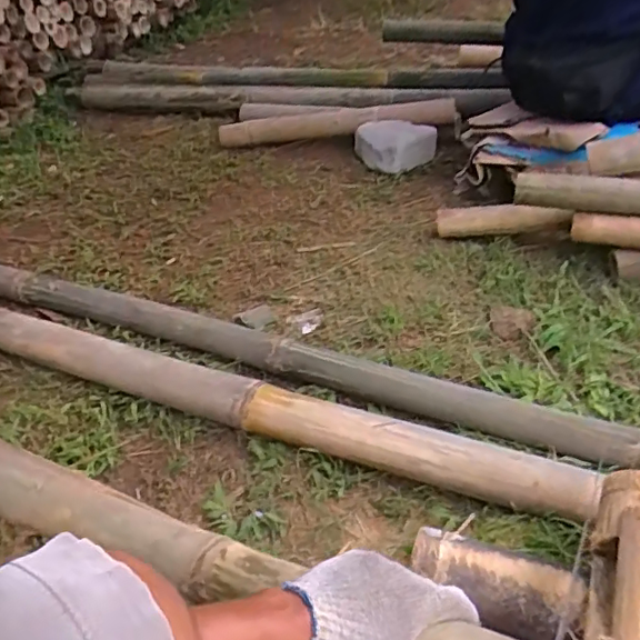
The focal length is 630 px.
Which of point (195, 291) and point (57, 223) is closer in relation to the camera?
point (195, 291)

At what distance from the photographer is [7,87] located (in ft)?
6.886

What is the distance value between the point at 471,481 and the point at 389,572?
1.045 feet

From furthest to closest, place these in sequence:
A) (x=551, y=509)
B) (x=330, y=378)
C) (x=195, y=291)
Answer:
(x=195, y=291) > (x=330, y=378) > (x=551, y=509)

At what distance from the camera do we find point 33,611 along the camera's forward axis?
0.838ft

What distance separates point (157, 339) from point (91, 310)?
0.516ft

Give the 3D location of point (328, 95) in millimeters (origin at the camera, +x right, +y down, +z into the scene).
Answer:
(27, -718, 2013)

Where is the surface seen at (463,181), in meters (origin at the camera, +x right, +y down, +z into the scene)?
(0.333, -0.320, 1.460)

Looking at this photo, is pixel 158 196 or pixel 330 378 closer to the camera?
pixel 330 378

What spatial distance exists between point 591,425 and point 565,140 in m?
0.704

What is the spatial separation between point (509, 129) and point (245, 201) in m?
0.660

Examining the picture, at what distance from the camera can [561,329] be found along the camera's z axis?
103.1cm

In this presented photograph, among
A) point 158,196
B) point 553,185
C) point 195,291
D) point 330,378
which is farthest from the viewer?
point 158,196

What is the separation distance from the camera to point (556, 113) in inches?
53.36

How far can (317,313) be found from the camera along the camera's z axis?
1201 mm

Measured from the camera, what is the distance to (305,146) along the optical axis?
1.816 m

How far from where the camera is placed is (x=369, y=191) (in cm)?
159.0

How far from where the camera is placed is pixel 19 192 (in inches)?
69.29

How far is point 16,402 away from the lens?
1058mm

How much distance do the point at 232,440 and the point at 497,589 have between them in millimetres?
453

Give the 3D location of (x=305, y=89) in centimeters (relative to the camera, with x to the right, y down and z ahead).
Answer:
(-4.9, -75.5, 206.6)

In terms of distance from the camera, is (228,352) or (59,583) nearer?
(59,583)

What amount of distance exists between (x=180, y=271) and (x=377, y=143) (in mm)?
668
